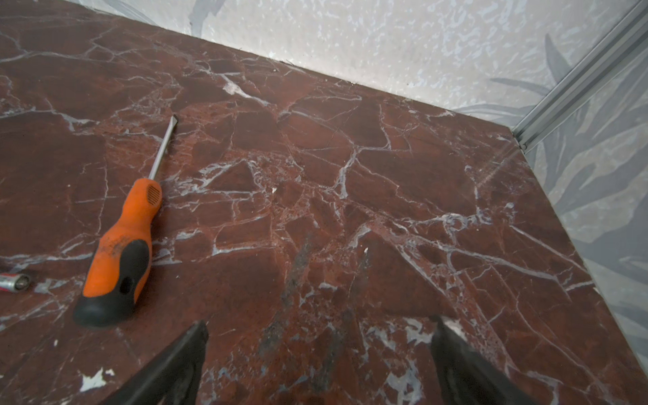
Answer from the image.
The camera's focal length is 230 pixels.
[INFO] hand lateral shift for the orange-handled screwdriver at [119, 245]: 5 in left.
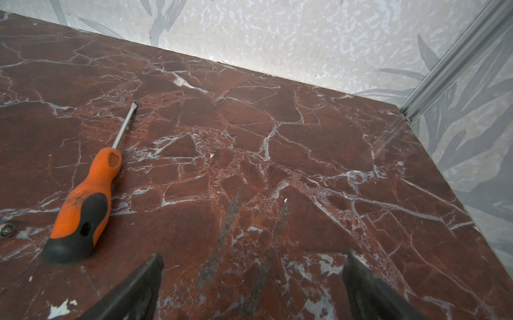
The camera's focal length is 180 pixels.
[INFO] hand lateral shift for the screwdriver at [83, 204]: 5 in left.
